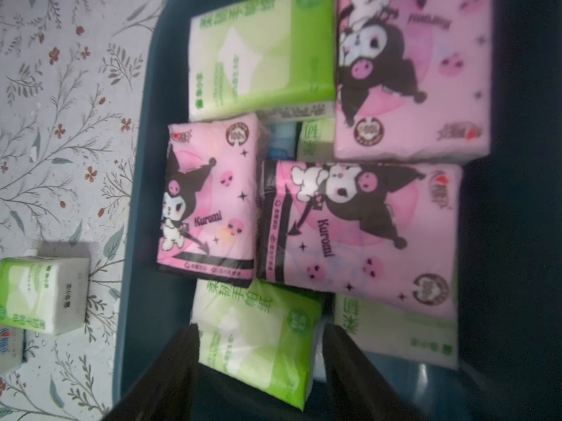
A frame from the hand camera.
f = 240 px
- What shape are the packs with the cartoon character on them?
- Rectangular blocks
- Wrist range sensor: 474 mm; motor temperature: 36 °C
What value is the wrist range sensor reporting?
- 474 mm
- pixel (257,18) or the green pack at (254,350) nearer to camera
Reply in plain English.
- That would be pixel (257,18).
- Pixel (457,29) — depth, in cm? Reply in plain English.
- About 8.9 centimeters from the camera.
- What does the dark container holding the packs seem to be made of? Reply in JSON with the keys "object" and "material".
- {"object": "dark container", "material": "plastic"}
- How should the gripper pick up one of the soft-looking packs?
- Grip it gently by its sides so the wrapper isn't crushed or torn.
